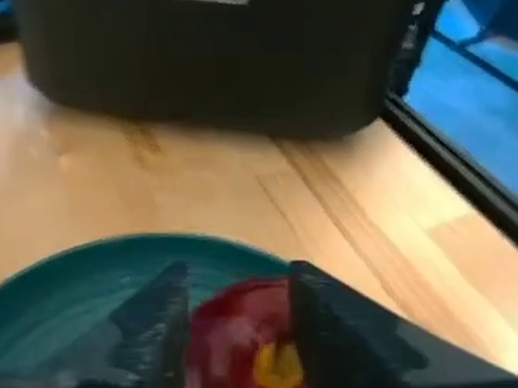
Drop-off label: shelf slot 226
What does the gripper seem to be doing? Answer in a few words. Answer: Picking up or placing a round object
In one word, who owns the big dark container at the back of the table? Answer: Unknown
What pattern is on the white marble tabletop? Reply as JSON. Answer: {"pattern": null, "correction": "the tabletop is not white marble; it looks like light brown wood"}
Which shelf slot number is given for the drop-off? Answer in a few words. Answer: Shelf slot 226
